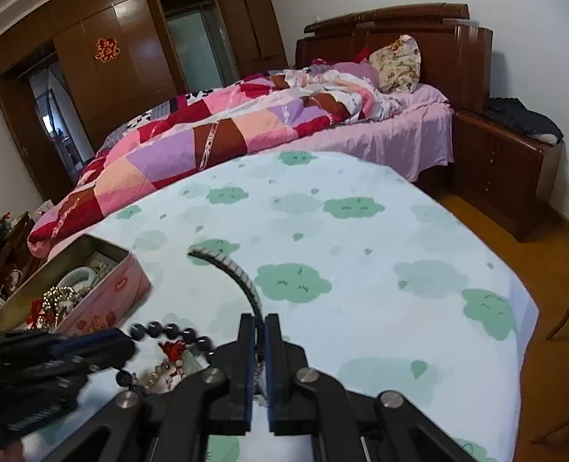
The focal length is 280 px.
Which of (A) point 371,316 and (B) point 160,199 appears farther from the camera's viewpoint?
(B) point 160,199

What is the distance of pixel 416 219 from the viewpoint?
0.268 meters

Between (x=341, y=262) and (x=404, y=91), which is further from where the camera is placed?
(x=404, y=91)

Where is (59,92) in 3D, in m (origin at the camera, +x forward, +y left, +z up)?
(2.787, 3.394, 2.303)

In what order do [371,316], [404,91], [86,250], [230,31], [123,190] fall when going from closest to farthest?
[371,316]
[86,250]
[123,190]
[404,91]
[230,31]

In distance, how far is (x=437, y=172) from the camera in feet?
4.055

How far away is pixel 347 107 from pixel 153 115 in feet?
4.693

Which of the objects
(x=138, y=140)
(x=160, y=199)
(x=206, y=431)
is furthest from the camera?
(x=138, y=140)

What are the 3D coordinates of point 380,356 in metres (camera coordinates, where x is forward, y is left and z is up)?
(0.166, -0.068, -0.084)

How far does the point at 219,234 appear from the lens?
1.060ft

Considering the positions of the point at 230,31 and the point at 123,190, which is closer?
the point at 123,190

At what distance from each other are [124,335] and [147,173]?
79.5 centimetres

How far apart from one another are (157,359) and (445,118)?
143.7 cm

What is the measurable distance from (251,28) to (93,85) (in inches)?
77.79

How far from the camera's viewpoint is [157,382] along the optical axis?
17.1 cm

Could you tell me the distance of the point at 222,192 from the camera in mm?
404

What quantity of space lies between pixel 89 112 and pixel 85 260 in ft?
10.461

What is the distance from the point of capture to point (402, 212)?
28.1 centimetres

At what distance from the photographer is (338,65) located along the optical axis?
134.3cm

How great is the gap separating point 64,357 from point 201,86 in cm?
412.2

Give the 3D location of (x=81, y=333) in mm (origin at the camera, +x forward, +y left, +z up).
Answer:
(195, 192, -95)

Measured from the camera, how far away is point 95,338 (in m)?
0.150

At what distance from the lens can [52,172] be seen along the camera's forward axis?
264.4 cm
